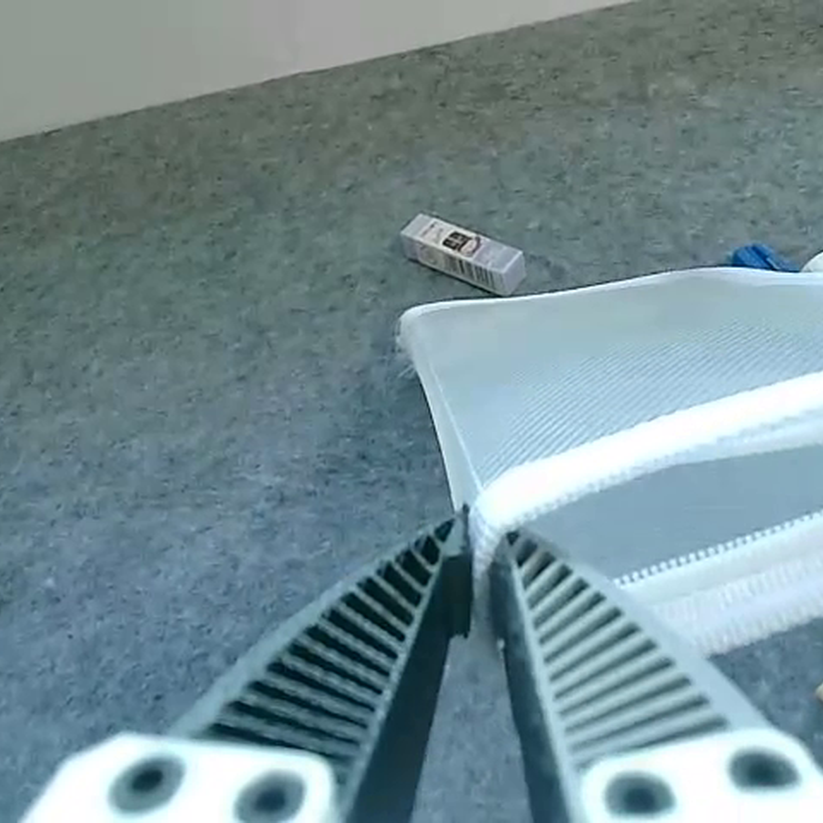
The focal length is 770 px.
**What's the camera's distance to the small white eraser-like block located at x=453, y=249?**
About 13.1 in.

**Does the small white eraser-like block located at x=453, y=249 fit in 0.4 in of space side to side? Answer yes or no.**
No.

